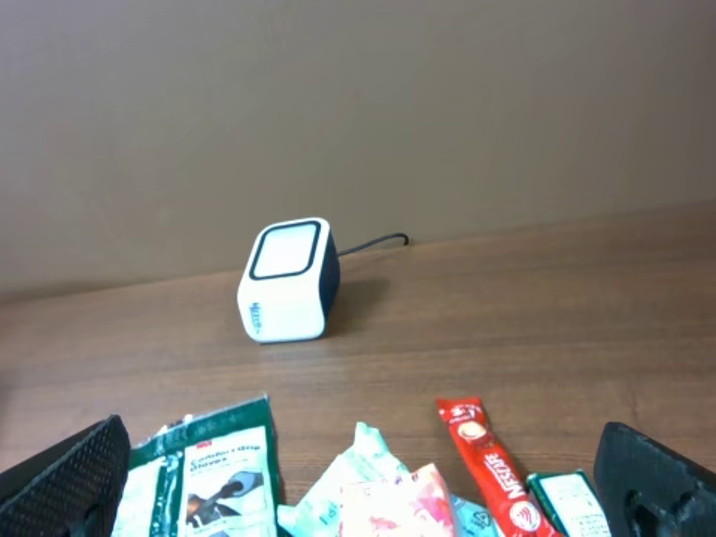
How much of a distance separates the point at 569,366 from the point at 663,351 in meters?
0.07

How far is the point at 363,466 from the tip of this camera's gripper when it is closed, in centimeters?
19.8

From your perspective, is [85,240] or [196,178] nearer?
[196,178]

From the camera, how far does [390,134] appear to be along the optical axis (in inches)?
22.78

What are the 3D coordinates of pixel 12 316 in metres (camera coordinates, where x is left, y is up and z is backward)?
(0.548, -0.077, -0.767)

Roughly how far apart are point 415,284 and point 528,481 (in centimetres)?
28.9

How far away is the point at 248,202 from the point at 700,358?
52.8 centimetres

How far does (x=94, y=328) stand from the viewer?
644 mm

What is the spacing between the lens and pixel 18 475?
6.9cm

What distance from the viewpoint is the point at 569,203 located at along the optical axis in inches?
22.73

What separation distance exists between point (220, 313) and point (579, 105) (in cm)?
47.8

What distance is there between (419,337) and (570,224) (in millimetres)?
260

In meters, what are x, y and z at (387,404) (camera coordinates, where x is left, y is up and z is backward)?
(-0.023, -0.106, -0.376)

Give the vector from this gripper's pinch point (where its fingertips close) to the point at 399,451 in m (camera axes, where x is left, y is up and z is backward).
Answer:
(-0.028, -0.091, -0.237)

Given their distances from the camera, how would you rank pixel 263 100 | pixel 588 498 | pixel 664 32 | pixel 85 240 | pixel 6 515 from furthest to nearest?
1. pixel 85 240
2. pixel 263 100
3. pixel 664 32
4. pixel 588 498
5. pixel 6 515

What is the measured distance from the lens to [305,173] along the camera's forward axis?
2.041ft

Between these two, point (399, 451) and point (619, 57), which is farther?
point (619, 57)

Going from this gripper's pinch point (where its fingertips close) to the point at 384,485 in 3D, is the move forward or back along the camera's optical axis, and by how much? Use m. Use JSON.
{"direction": "forward", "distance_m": 0.148}

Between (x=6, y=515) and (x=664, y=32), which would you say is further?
(x=664, y=32)

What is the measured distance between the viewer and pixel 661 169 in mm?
538

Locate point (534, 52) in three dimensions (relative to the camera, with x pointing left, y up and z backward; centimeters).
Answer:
(-18.8, 22.8, -50.8)

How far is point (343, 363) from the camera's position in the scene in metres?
0.44

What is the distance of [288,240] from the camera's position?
525 millimetres

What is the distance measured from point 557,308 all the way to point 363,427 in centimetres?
22.9

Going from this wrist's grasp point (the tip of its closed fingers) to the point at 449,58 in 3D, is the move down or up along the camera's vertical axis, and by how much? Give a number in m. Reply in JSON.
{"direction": "up", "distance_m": 0.264}

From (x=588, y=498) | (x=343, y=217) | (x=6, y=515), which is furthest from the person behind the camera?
(x=343, y=217)

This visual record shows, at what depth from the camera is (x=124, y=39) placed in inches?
22.91
